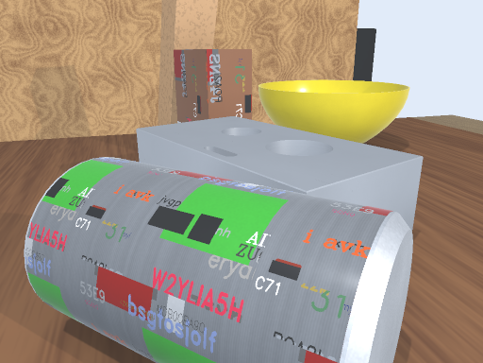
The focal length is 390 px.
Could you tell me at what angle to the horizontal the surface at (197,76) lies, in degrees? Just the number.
90
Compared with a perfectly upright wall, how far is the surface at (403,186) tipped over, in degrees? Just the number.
0
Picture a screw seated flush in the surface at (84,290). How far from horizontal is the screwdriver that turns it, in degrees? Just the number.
6
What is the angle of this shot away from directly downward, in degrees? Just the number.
71
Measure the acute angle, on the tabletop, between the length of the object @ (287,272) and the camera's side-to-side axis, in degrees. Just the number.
32
